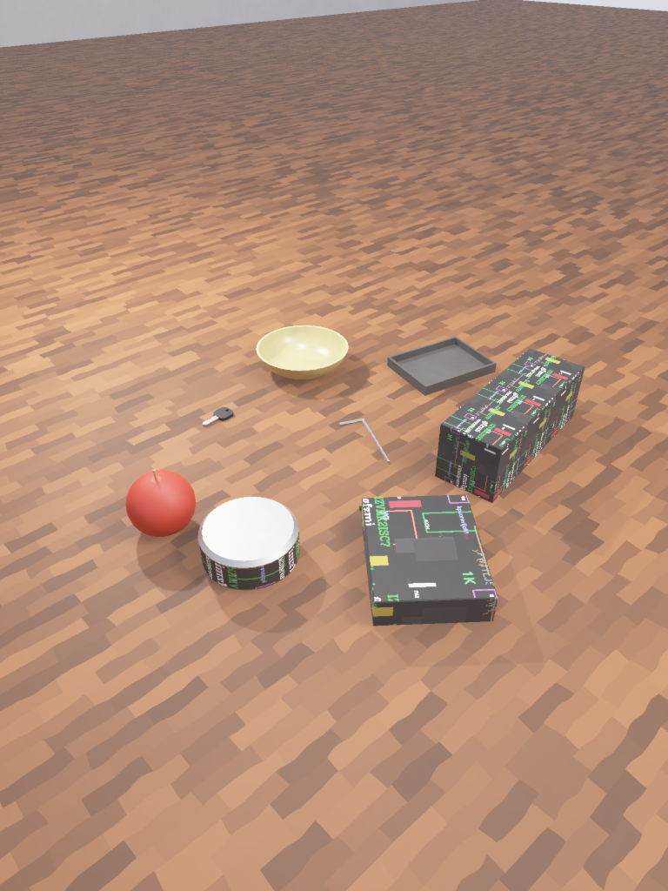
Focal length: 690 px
Q1. How do the key at (219,416) and the box at (425,561) compare, which is closer to the camera?
A1. The box.

Q2. distance camera the spot at pixel (444,316)
A2. 969 mm.

Q3. Tell me the distance from the viewpoint to the can at (249,543).
A3. 566 mm.

Q4. Estimate how far the key at (219,416) lies from the box at (425,561) in the physical scene.
A4. 318 mm.

Q5. From the viewpoint of this shot, is the spot at pixel (551,428) under 520 mm away? Write 1 for yes and 0 for no.
A5. 0

